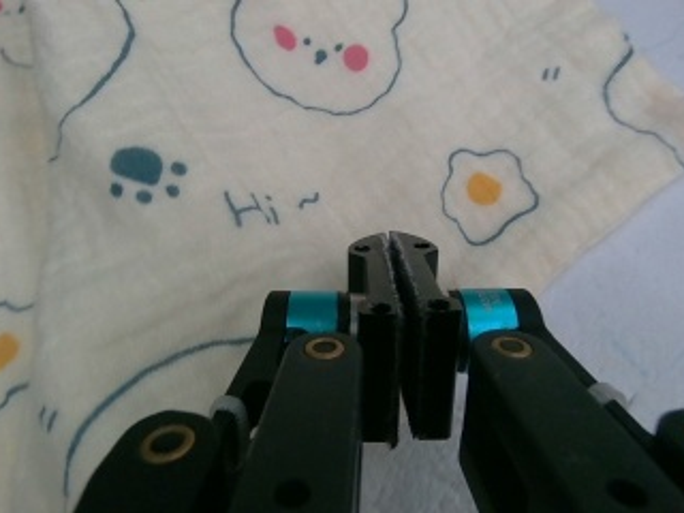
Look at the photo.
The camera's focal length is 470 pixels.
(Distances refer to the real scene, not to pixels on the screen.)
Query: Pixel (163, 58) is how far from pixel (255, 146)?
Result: 5.0 cm
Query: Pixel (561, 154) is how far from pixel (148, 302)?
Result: 12.0 cm
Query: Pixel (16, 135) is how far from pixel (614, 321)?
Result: 18.8 cm
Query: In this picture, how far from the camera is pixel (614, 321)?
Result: 11.7 cm
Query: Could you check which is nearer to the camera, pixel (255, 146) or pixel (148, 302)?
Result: Pixel (148, 302)
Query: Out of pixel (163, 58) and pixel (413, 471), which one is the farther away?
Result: Pixel (163, 58)
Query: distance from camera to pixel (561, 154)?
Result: 13.7 cm
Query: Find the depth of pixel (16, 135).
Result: 15.1 cm
